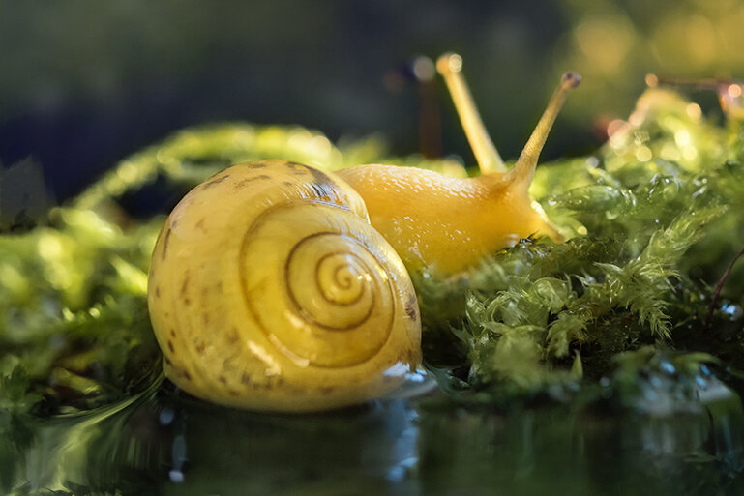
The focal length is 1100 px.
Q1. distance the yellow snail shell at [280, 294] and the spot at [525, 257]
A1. roughly 0.016 meters

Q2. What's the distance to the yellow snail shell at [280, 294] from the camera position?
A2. The yellow snail shell at [280, 294] sits about 0.057 meters away.

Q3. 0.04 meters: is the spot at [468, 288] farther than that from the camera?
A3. Yep

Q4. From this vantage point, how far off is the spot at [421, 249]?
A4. 0.067 meters.

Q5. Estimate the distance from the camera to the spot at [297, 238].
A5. About 0.058 meters from the camera.

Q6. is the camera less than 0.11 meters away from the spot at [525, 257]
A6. Yep

